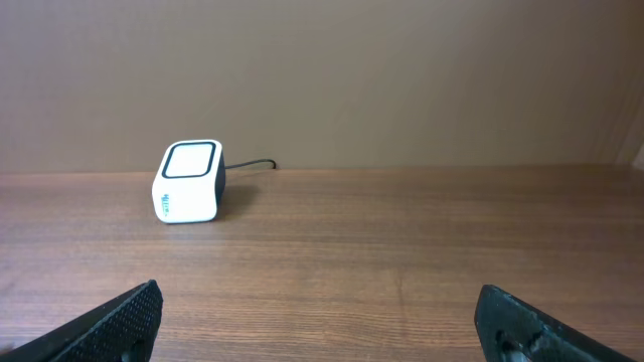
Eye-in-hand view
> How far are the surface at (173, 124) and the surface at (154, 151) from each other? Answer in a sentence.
The real-world distance between the surface at (173, 124) and the surface at (154, 151) is approximately 7.5cm.
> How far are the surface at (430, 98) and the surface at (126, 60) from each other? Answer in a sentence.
The real-world distance between the surface at (430, 98) and the surface at (126, 60) is approximately 53.3cm.
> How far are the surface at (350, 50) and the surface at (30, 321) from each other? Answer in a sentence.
The real-world distance between the surface at (350, 50) and the surface at (30, 321) is approximately 53.7cm.
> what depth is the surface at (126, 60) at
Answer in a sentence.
Looking through the camera, the surface at (126, 60) is about 56.3cm away.
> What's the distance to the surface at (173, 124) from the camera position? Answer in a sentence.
Measured from the camera, the surface at (173, 124) is 61.4cm away.
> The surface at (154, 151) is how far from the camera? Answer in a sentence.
From the lens, the surface at (154, 151) is about 64.1cm away.
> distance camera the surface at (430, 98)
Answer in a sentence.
In this image, the depth of the surface at (430, 98) is roughly 56.7cm.
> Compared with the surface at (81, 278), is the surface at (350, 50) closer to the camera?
no
